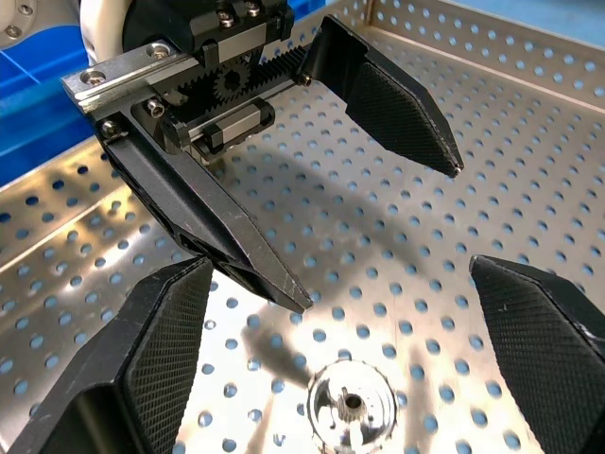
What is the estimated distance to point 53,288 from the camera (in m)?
0.197

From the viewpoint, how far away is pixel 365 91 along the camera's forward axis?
0.463 feet

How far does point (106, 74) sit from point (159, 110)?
0.053 feet

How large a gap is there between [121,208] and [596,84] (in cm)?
35.3

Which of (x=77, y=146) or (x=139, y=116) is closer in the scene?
(x=139, y=116)

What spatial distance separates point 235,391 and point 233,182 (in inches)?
5.04

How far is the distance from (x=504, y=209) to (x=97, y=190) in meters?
0.252

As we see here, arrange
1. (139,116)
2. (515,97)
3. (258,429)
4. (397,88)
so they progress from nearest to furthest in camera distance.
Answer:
(139,116)
(397,88)
(258,429)
(515,97)

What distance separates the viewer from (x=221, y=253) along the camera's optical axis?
0.101 m

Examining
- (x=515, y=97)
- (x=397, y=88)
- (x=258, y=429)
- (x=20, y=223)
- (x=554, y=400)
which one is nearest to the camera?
(x=554, y=400)

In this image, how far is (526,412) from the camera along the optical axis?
0.077 metres

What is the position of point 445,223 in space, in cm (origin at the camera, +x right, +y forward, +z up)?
(8.8, 22.1, 0.3)

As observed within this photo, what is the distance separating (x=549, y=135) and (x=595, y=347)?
26.4cm

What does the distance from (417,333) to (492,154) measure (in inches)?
5.85

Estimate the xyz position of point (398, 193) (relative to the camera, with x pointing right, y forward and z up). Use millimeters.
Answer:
(64, 235, 23)

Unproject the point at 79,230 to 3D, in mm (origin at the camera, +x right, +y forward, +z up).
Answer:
(-128, 217, -1)

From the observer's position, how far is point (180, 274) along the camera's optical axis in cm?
8.4

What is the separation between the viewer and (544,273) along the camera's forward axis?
81 millimetres

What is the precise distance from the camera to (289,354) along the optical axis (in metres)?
0.177

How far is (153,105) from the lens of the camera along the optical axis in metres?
0.106

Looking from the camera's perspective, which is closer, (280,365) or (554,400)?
(554,400)

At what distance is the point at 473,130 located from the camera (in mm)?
271
